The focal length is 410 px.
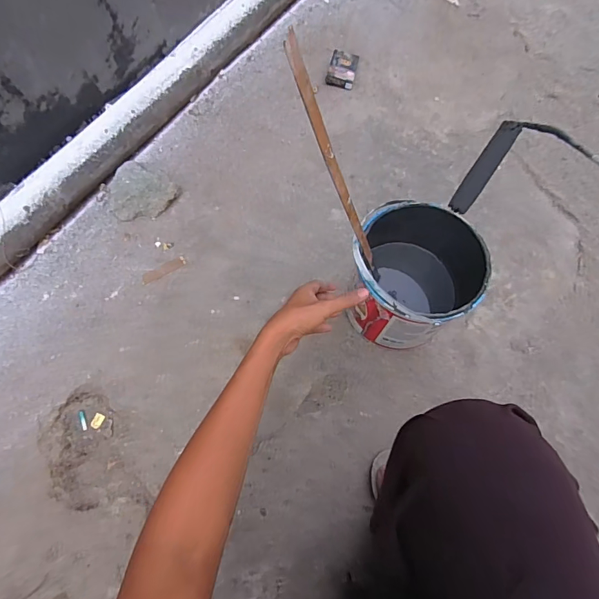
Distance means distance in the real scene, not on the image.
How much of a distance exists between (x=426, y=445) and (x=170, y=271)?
575 millimetres

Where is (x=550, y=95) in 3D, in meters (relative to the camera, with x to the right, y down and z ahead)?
(0.579, -0.473, 0.935)

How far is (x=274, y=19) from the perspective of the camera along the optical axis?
38.68 inches

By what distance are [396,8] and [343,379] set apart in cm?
95.2

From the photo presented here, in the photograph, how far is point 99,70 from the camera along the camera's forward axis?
2.458ft

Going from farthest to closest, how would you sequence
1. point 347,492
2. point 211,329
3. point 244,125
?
point 244,125 > point 211,329 > point 347,492

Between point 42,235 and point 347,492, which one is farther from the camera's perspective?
point 42,235

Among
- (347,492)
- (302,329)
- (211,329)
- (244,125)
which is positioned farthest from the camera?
(244,125)

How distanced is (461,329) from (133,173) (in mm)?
688

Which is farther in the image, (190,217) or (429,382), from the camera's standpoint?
(190,217)

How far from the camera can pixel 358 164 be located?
859 millimetres

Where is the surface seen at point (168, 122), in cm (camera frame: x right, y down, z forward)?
(-28.4, -38.5, 86.3)

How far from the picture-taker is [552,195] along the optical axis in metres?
0.844

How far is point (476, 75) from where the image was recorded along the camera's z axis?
0.955 meters

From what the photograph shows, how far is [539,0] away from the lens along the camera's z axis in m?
1.052

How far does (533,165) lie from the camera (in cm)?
86.4

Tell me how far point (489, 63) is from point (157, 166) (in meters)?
0.817

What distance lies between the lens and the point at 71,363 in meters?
0.708

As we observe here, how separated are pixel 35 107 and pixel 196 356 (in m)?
0.518

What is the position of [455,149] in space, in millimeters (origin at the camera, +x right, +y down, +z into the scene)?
(336, -325, 876)

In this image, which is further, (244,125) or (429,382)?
(244,125)

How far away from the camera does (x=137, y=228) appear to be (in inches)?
31.10

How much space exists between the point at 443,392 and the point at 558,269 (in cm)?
34.4
